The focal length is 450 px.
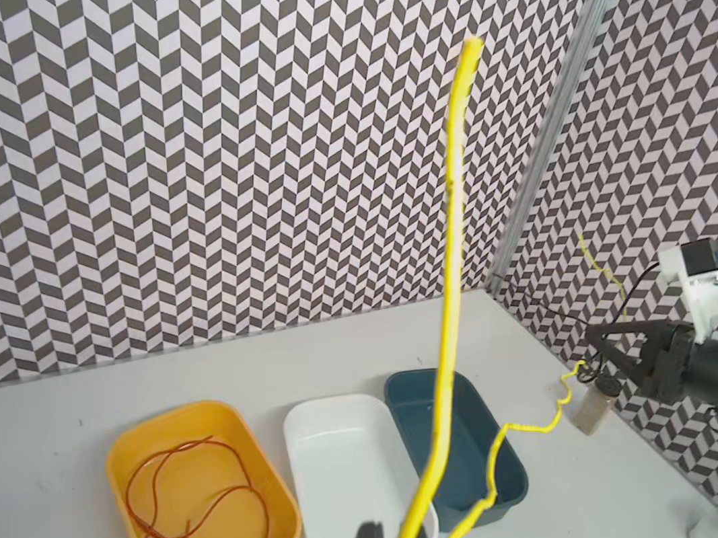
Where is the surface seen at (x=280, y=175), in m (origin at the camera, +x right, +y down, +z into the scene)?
(-0.117, -0.133, 0.727)

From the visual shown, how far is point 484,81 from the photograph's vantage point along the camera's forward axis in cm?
81.2

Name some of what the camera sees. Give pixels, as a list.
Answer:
- red cable (204, 512)

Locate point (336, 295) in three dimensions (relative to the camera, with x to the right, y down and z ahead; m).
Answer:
(-0.038, 0.057, 0.927)

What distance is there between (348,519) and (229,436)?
0.204m

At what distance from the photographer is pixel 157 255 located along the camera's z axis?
0.700 metres

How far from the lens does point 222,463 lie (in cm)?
65.1

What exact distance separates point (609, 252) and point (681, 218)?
143mm

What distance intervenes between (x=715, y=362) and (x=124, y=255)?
2.352 feet

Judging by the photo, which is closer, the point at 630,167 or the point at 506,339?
the point at 630,167

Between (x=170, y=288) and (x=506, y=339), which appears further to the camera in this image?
(x=506, y=339)

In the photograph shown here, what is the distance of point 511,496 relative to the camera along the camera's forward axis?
0.646m

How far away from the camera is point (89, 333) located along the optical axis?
0.715 metres

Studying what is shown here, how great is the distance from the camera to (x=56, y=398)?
0.687 meters

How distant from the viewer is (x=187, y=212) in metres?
0.686

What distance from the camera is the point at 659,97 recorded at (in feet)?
2.492

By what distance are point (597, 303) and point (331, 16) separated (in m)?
0.709

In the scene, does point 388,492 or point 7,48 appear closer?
point 7,48
